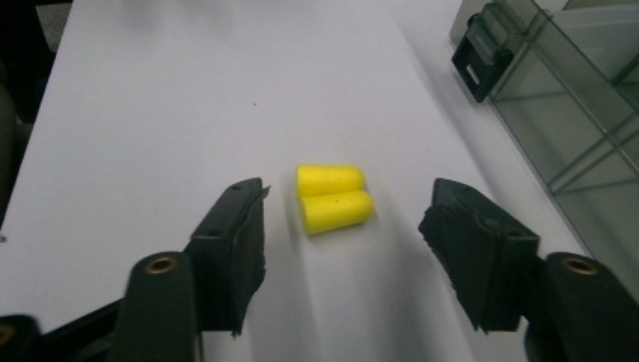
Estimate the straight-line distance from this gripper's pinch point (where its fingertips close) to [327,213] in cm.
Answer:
1.0

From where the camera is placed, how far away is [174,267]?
62 millimetres

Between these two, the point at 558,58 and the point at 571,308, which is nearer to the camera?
the point at 571,308

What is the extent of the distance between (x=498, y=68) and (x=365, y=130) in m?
0.056

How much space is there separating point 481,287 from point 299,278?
5.4 centimetres

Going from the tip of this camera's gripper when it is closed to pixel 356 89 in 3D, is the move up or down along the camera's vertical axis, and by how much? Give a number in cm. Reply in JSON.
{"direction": "up", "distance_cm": 5.1}

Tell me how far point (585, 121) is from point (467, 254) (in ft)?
0.224

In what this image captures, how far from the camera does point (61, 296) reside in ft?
0.327

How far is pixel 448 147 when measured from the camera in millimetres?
134

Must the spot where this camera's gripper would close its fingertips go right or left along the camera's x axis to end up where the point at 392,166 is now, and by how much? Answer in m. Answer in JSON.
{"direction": "right", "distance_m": 0.020}

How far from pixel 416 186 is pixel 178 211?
0.087m

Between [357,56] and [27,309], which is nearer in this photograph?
[27,309]

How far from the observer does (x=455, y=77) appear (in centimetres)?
15.6

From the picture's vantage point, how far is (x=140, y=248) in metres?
0.108

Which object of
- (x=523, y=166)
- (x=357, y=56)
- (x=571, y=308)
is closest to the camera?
(x=571, y=308)

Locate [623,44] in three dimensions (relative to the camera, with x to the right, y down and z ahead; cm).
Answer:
(12.3, -5.6, 13.2)

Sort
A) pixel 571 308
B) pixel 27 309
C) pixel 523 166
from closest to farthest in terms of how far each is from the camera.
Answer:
pixel 571 308, pixel 27 309, pixel 523 166

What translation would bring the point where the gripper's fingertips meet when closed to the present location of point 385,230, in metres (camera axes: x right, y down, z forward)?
(0.014, 0.008, 0.001)

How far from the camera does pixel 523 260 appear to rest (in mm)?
64

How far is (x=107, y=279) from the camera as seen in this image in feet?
0.336

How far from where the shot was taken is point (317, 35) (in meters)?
0.171

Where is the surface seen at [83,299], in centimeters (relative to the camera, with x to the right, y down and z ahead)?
(-7.2, 3.6, 9.9)

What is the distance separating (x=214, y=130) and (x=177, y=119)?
0.018 meters

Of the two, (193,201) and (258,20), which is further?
(258,20)

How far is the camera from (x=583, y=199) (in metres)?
0.109

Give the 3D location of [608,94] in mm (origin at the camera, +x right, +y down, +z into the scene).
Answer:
(84, -26, 94)

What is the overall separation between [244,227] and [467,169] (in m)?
0.095
